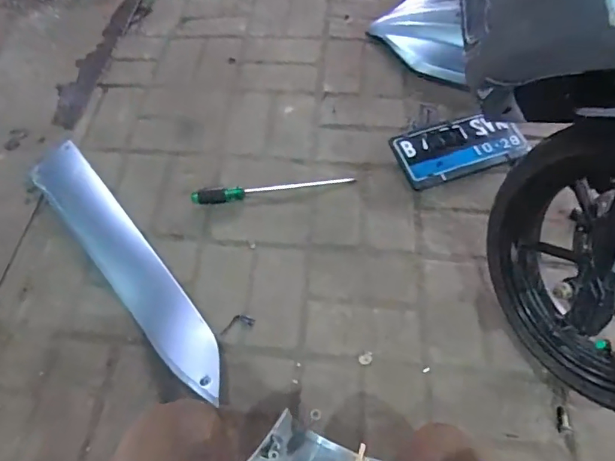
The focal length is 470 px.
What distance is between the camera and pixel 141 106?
3.804 feet

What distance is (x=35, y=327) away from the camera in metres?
0.841

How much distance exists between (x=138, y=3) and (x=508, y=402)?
1.415 m

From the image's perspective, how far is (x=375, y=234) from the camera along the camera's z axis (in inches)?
36.79

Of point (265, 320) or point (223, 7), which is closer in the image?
point (265, 320)

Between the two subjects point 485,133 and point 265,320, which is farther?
point 485,133

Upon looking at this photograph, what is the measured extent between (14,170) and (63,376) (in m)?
0.492

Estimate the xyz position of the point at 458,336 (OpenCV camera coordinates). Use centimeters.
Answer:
(25.4, 18.0, 80.4)

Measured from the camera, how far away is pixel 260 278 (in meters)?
0.884

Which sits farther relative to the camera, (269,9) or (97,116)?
(269,9)

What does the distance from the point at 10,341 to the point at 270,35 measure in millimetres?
963

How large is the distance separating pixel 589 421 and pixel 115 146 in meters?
1.075

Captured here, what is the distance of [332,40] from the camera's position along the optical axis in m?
1.249

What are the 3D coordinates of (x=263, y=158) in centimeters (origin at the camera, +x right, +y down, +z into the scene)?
(-9.8, -16.1, 104.2)

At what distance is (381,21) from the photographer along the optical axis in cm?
125.9

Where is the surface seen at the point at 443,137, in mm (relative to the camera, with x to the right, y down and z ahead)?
(293, -201, 1027)

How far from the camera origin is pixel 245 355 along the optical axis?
0.803 metres

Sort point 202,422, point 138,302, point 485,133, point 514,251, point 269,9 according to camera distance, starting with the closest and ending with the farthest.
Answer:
1. point 202,422
2. point 514,251
3. point 138,302
4. point 485,133
5. point 269,9

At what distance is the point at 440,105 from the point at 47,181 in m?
0.910

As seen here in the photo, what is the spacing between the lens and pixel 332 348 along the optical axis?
0.830 m

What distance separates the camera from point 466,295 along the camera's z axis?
86.6 cm

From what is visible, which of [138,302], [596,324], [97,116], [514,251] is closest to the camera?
[596,324]

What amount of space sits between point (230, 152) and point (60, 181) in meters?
0.381
